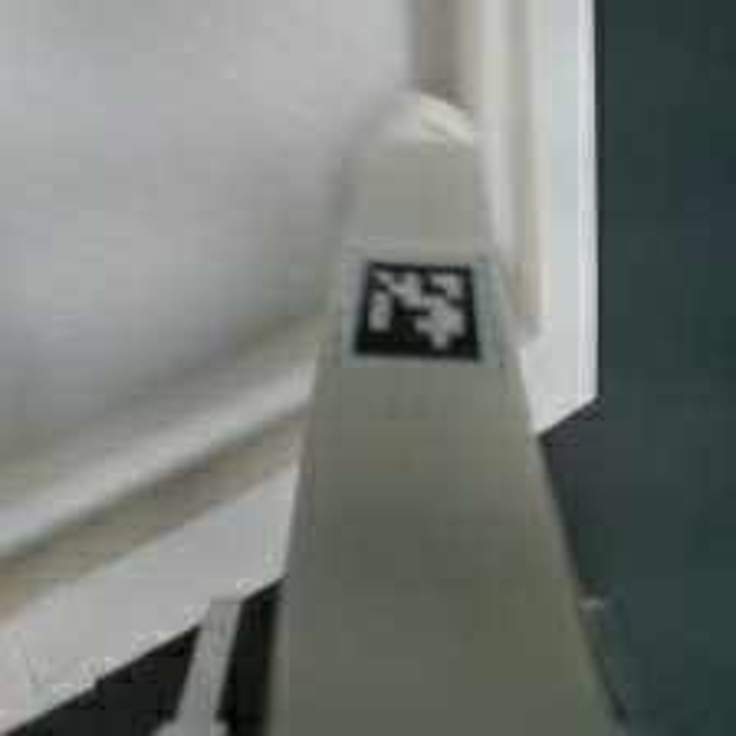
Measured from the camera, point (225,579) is 16.1 cm away.
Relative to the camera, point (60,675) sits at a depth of 15.4 cm.
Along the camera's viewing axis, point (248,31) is 15.7 cm out.
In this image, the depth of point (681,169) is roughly 21.1 cm.
